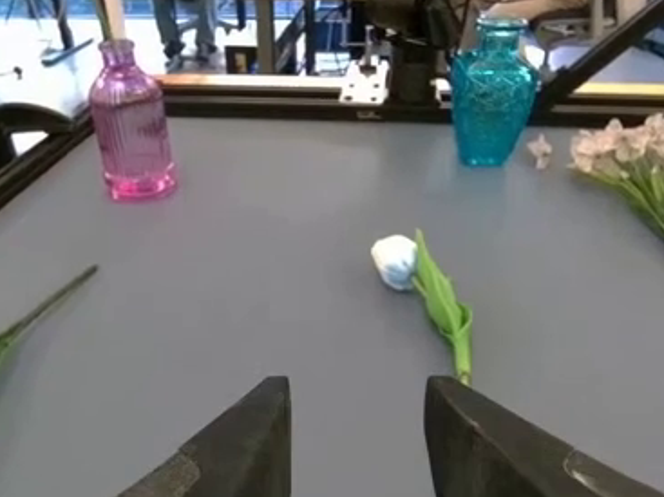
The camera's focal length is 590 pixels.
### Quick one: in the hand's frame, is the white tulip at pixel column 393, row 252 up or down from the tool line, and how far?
Down: 47mm

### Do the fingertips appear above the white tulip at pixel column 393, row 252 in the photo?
No

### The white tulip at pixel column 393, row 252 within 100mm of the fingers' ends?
No

